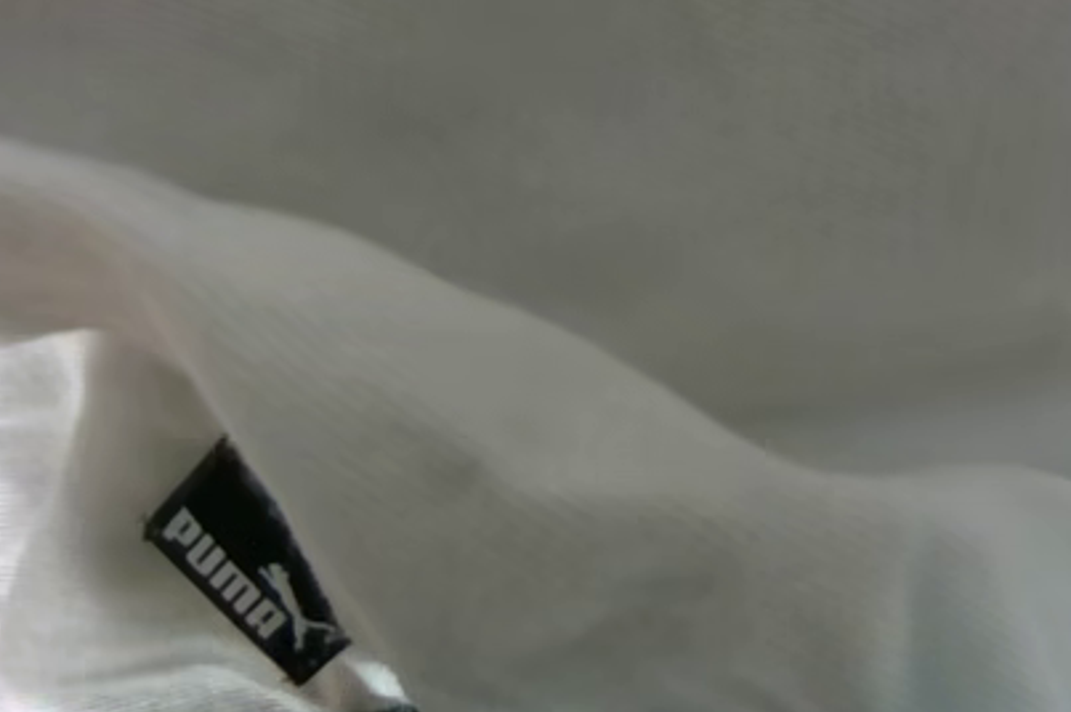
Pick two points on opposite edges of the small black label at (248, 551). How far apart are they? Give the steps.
Actual span ≈ 2.1 cm
Edges: (181, 484), (344, 647)
Span in the image = √((344 − 181)² + (647 − 484)²) = 231 px
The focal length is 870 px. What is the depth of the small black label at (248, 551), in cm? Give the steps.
Depth = focal length × actual span / span in the image = 870 × 2.1 / 231 = 7.9 cm
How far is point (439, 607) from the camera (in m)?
0.072
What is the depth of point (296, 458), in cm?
6.9
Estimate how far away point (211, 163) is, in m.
0.069
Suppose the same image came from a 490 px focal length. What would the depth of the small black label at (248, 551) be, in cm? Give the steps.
Depth = focal length × actual span / span in the image = 490 × 2.1 / 231 = 4.5 cm
